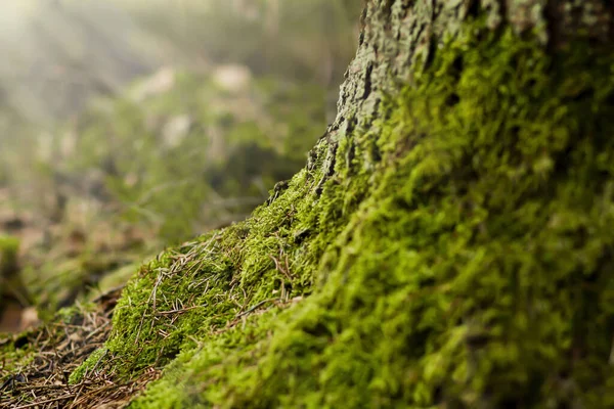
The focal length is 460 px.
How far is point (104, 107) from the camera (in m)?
2.427
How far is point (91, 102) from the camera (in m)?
2.473
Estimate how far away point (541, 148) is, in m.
0.653
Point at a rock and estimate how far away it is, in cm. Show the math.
Pixel: (232, 78)
Opposite edges: (213, 77), (251, 79)
Span in pixels = √((251 - 213)² + (79 - 77)²) = 38 px
Actual span ≈ 20.0 cm
Depth = focal length · actual span / span in pixels = 460 · 20.0 / 38 = 242.1 cm
